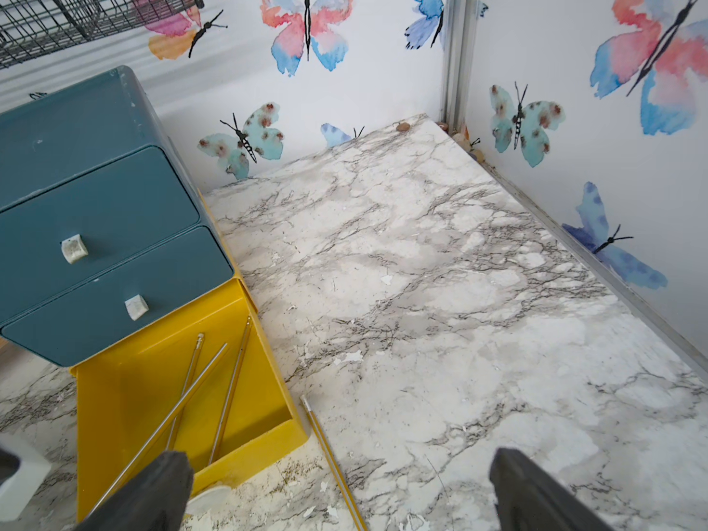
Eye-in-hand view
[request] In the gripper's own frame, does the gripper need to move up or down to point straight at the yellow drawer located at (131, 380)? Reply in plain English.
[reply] It's down in the gripper's frame.
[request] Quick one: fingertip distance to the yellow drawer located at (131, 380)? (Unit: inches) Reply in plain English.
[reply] Approximately 14.9 inches.
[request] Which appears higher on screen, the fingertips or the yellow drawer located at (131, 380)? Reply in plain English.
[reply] In the photo, the yellow drawer located at (131, 380) appears higher than the fingertips.
